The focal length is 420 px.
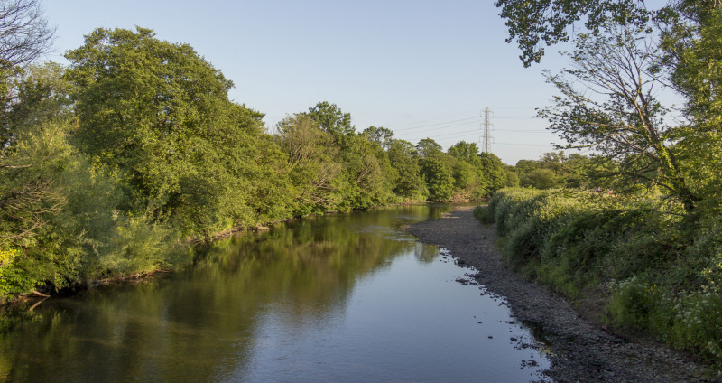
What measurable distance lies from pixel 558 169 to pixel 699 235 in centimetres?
516

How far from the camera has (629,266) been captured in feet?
44.8

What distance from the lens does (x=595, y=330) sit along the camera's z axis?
1301 centimetres

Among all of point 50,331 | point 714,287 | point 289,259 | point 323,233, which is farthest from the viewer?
point 323,233

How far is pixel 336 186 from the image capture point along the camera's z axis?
53312 millimetres

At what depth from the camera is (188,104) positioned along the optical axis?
1019 inches

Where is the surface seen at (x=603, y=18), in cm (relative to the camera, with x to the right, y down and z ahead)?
(675, -481, 1167)

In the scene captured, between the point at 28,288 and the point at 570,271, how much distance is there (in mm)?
20982

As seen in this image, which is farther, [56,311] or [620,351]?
[56,311]

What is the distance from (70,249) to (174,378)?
28.7ft

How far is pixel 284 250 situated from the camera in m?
30.3

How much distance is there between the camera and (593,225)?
17203 millimetres

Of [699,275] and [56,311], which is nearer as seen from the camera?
[699,275]

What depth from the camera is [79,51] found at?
1152 inches

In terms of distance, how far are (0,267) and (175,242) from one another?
857cm

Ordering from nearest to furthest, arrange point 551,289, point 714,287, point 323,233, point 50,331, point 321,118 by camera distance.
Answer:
point 714,287
point 50,331
point 551,289
point 323,233
point 321,118

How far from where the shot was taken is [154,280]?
20750 mm

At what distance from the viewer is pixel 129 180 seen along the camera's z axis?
25.3m

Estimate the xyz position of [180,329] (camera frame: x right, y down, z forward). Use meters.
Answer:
(-6.15, 4.70, 14.33)

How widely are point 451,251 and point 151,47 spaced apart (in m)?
24.0

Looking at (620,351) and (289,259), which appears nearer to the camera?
(620,351)

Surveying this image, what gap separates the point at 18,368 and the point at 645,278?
57.6 ft

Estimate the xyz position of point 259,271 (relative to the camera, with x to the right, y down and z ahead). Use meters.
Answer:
(-5.70, 4.49, 23.55)
